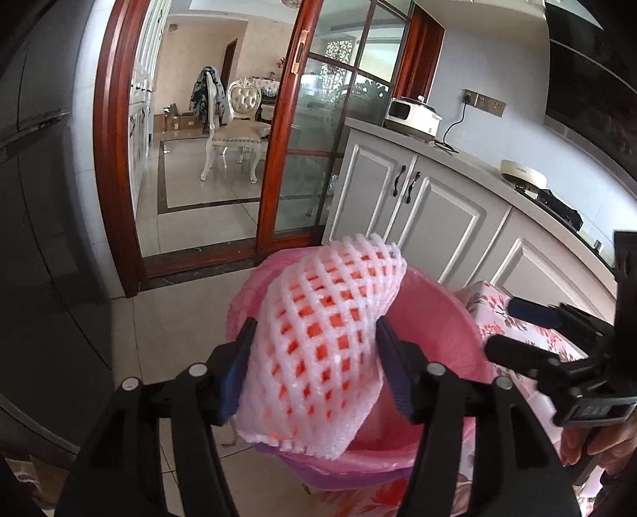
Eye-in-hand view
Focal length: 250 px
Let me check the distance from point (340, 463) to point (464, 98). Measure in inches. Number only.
61.0

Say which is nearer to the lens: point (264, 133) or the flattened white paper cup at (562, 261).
Not in this picture

